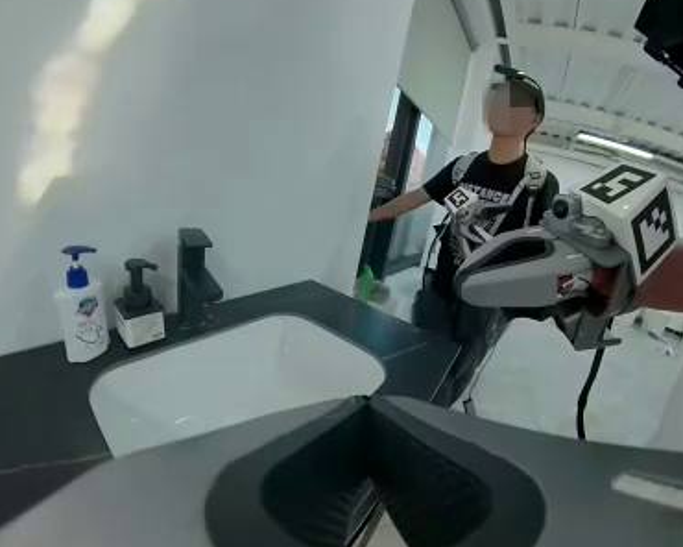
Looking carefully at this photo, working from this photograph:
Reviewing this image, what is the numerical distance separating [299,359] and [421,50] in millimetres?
1684

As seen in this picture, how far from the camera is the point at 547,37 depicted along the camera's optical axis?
1464 mm

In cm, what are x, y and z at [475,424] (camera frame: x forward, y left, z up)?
(7.6, -4.1, -4.8)

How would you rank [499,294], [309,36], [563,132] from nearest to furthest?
[499,294] → [309,36] → [563,132]

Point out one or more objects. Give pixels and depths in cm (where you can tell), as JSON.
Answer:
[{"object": "pump bottle", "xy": [82, 309]}, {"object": "dispenser bottle", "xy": [141, 309], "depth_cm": 40.2}]

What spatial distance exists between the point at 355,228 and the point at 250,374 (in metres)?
0.614

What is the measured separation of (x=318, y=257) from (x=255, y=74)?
0.530 meters

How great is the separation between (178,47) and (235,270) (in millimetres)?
458

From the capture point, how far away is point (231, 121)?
49.1 centimetres

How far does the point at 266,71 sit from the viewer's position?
1.634 ft

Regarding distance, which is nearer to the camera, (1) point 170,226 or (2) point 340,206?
(1) point 170,226

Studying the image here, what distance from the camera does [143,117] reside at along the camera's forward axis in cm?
36.4

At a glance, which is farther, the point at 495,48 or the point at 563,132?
the point at 563,132

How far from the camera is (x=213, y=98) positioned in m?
0.442

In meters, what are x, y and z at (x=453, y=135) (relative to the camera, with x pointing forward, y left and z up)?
(2.099, -0.936, 1.177)

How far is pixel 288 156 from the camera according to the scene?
0.637m

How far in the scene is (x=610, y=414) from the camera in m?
1.432

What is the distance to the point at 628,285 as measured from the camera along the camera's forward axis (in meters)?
0.141
